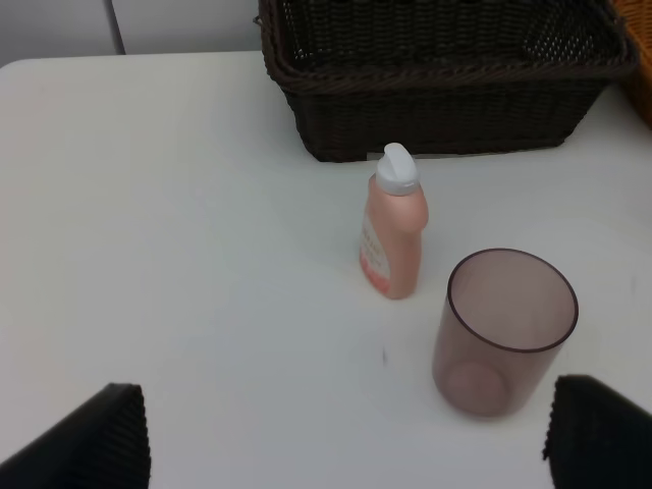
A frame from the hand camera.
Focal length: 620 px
Nearer to camera: the surface at (382, 224), or the surface at (355, 113)? Answer: surface at (382, 224)
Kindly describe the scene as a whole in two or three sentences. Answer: A white surface fills most of the view, with its left side left clear. A pink bottle stands near the centre, a translucent pinkish-purple cup is to its right and nearer the camera, and a dark brown woven basket lies behind them, with part of an orange-brown object at the upper right edge. The blurred dark fingers of a gripper intrude at the two lower corners.
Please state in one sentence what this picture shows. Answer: The picture shows a pink bottle with a white cap and a translucent pinkish-purple cup on a white surface, with a dark brown woven basket behind them and two dark gripper fingers at the lower corners.
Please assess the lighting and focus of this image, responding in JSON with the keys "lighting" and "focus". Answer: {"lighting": "bright and even, with only faint shadows", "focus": "the main objects are reasonably sharp, while the dark shapes at the lower corners are blurred"}
Judging from the image, how far is the cup located at (503, 331) from the pink bottle located at (393, 236) (cm)? Round it. Leave out the unit. Answer: 9
Between the cup located at (503, 331) and the surface at (621, 189), what's closest to the camera? Answer: cup located at (503, 331)
